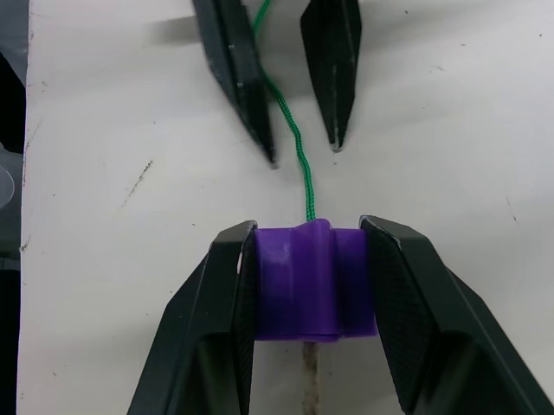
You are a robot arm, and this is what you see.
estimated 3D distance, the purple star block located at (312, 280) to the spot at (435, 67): 11.0 cm
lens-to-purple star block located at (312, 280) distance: 8.2 cm
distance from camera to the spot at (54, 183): 12.3 cm
